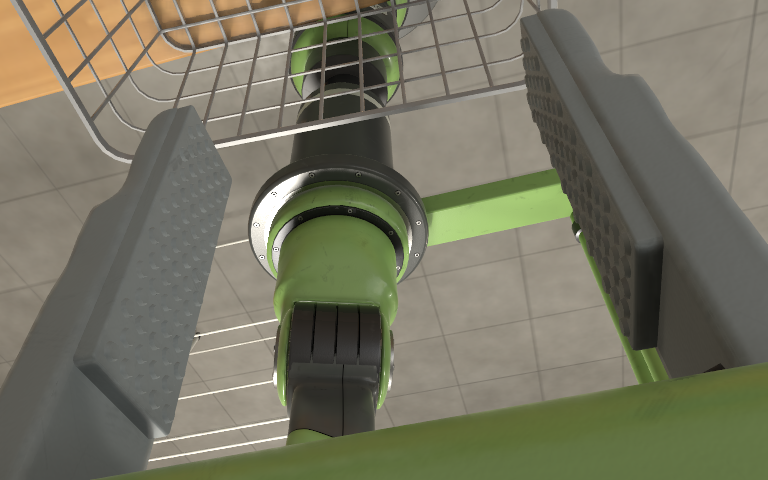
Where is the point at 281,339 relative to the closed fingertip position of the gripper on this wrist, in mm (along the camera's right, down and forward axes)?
(-69, 106, 298)

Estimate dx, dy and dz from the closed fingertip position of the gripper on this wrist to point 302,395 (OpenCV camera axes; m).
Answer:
(-0.048, 0.136, 0.258)

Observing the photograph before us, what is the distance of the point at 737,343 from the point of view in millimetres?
60

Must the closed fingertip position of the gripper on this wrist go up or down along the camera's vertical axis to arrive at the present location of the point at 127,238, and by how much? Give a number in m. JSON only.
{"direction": "down", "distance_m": 0.034}

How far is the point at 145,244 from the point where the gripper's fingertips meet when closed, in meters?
0.063

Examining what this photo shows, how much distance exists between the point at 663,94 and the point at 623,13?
25.6cm

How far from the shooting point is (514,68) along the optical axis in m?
1.475

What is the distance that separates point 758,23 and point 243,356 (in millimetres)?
1801

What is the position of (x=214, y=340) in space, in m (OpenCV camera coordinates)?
(-0.581, 0.345, 2.098)

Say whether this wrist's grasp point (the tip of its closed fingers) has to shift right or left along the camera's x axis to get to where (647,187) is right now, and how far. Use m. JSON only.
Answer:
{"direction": "right", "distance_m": 0.039}

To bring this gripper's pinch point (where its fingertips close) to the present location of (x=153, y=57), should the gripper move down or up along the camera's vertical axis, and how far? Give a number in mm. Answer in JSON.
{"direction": "up", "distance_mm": 120}

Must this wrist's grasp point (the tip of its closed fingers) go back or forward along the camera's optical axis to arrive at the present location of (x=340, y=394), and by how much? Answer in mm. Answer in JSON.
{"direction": "forward", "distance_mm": 262}

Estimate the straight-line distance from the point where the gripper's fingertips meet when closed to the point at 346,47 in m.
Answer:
0.662

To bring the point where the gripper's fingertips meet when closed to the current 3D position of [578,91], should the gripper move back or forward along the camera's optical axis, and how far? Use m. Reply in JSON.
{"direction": "back", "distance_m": 0.042}

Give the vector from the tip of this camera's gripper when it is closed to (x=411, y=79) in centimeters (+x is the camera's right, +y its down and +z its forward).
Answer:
(2.3, -7.4, 27.1)

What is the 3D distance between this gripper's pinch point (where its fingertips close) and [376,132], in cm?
50.7

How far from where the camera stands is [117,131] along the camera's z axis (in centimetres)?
155.7

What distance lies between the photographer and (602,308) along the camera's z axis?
2048 mm

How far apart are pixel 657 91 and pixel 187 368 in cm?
174.9

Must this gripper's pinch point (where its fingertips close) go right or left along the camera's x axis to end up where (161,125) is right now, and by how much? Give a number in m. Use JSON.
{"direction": "left", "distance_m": 0.042}
